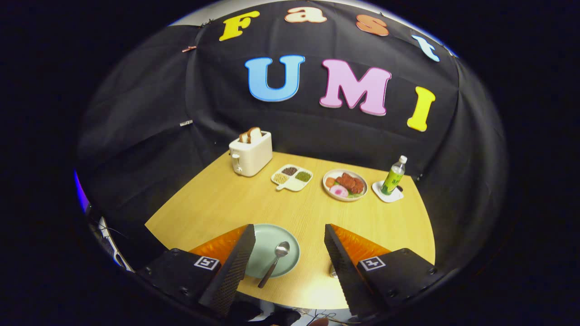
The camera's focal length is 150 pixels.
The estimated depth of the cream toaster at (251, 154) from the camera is 24.2 inches.
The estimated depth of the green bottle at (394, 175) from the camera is 18.9 inches.
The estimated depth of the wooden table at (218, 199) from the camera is 21.1 inches.
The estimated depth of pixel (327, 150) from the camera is 31.9 inches.
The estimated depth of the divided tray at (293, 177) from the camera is 26.2 inches.
